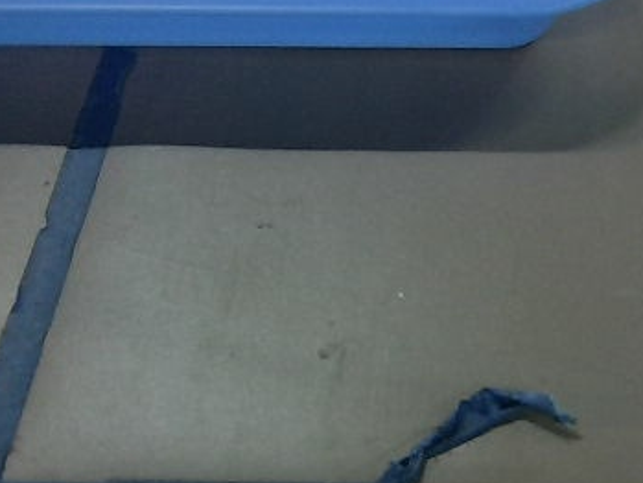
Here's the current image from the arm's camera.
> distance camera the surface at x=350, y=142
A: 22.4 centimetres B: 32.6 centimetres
A: 22.4 centimetres
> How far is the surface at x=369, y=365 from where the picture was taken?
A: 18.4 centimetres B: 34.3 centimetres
A: 18.4 centimetres
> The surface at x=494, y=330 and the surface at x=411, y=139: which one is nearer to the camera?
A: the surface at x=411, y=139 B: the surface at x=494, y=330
B: the surface at x=494, y=330
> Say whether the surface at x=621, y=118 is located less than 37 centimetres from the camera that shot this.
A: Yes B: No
A: Yes
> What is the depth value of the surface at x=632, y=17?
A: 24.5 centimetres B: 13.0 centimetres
A: 24.5 centimetres
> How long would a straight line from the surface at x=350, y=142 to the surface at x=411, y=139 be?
1.6 centimetres
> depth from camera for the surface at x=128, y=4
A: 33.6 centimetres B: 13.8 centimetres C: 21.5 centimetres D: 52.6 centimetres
C: 21.5 centimetres
